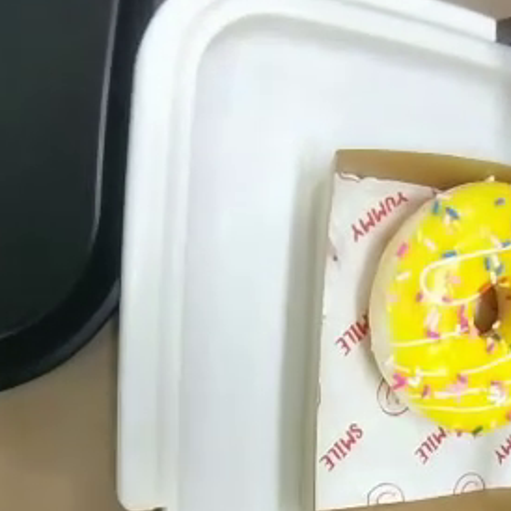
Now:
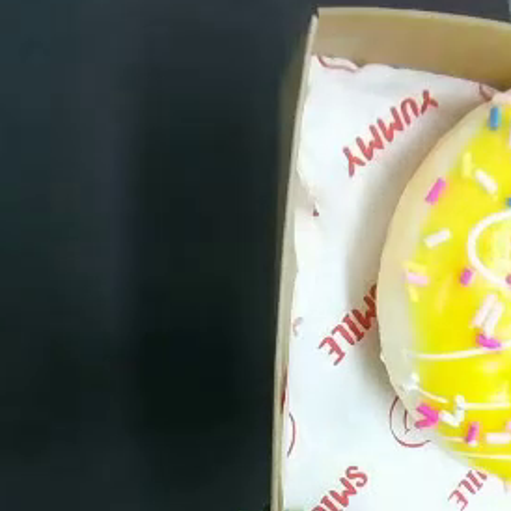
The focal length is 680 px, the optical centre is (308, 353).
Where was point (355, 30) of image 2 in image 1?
moved
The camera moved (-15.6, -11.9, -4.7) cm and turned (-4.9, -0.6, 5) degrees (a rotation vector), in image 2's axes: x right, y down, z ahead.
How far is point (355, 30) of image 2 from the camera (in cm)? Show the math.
Same point in image 1: it moved, so can't triangulate
Depth ≈ 13.0 cm
